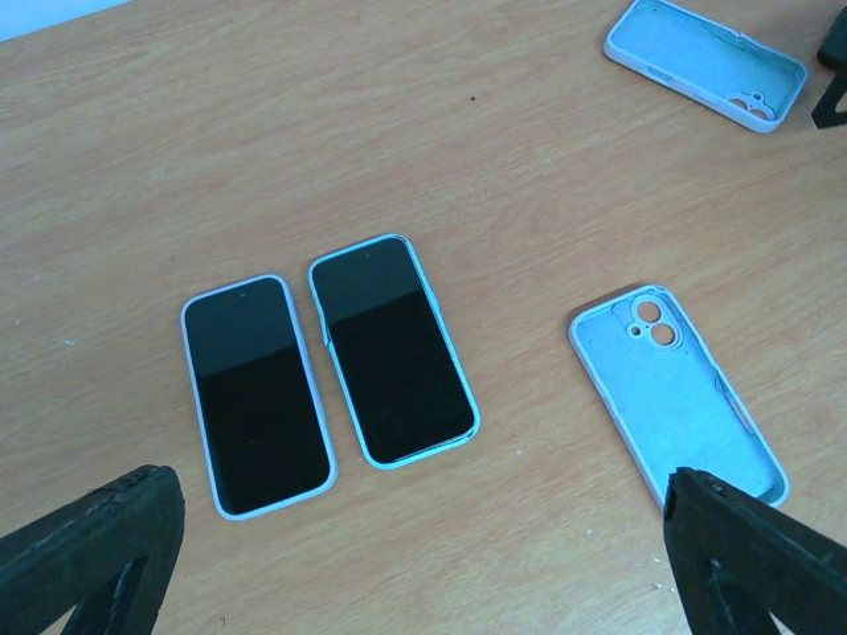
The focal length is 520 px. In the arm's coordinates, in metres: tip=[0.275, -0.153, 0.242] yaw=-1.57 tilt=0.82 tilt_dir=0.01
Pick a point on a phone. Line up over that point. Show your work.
Phone: at (260, 410)
Spot straight below the gripper: (425, 510)
Offset right in the picture ≈ -0.105 m
Offset up in the picture ≈ 0.057 m
Picture right, in the arm's axes = (cos(yaw), sin(yaw)) = (cos(-1.57), sin(-1.57)) = (0.001, -1.000)
Picture up, in the arm's axes = (-sin(yaw), cos(yaw)) = (1.000, 0.001)
Move = offset right × picture right + offset up × picture up = -0.105 × (0.001, -1.000) + 0.057 × (1.000, 0.001) = (0.057, 0.105) m
Goal = tip + move = (0.275, -0.153) + (0.057, 0.105) = (0.332, -0.048) m
Length of the move = √(0.057² + 0.105²) = 0.119 m
Lined up to begin with (within 0.02 m)? 0.119 ≥ 0.02, so no
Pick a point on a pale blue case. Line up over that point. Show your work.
Pale blue case: at (678, 410)
Spot straight below the gripper: (425, 510)
Offset right in the picture ≈ 0.161 m
Offset up in the picture ≈ 0.062 m
Picture right, in the arm's axes = (cos(yaw), sin(yaw)) = (cos(-1.57), sin(-1.57)) = (0.001, -1.000)
Picture up, in the arm's axes = (-sin(yaw), cos(yaw)) = (1.000, 0.001)
Move = offset right × picture right + offset up × picture up = 0.161 × (0.001, -1.000) + 0.062 × (1.000, 0.001) = (0.062, -0.161) m
Goal = tip + move = (0.275, -0.153) + (0.062, -0.161) = (0.337, -0.314) m
Length of the move = √(0.062² + (-0.161)²) = 0.173 m
Lined up to begin with (within 0.02 m)? 0.173 ≥ 0.02, so no
